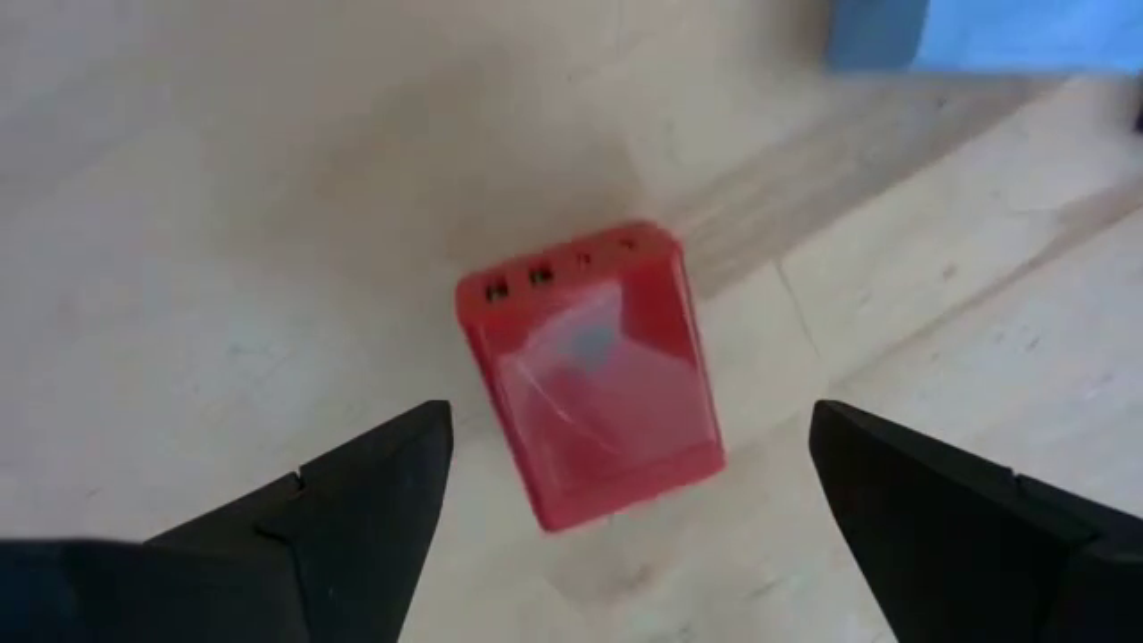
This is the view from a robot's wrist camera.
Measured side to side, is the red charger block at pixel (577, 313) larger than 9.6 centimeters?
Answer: no
